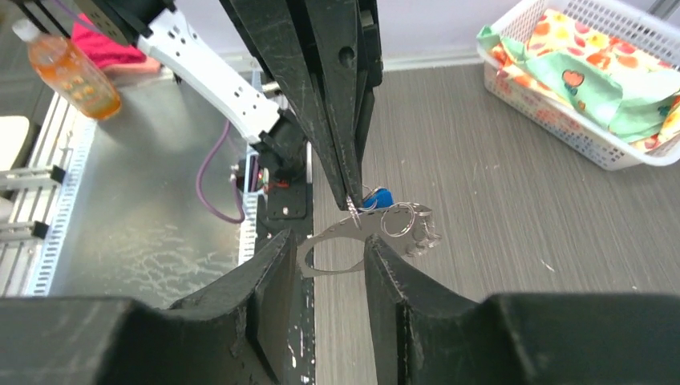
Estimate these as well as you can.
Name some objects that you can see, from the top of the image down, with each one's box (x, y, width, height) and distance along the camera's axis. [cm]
1. white plastic basket: [478, 0, 202, 171], 59.4 cm
2. colorful patterned cloth: [489, 10, 191, 142], 65.4 cm
3. orange drink bottle: [13, 19, 108, 101], 61.7 cm

